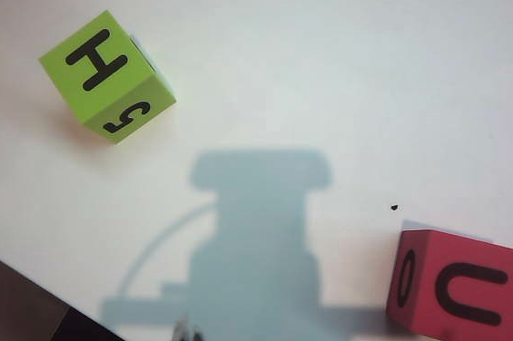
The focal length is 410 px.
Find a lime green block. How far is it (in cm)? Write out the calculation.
Pixel: (104, 78)
Edges: (70, 107), (142, 54)
Apparent span = sqrt((142 - 70)**2 + (107 - 54)**2) = 89 px
Physical span ~ 5.1 cm
Distance = focal length * physical span / apparent span = 410 * 5.1 / 89 = 23.5 cm
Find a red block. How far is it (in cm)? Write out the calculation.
Pixel: (451, 287)
Edges: (446, 340), (470, 239)
Apparent span = sqrt((470 - 446)**2 + (340 - 239)**2) = 104 px
Physical span ~ 4.9 cm
Distance = focal length * physical span / apparent span = 410 * 4.9 / 104 = 19.3 cm
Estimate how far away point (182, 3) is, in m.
0.29
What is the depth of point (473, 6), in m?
0.26
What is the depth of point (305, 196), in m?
0.26
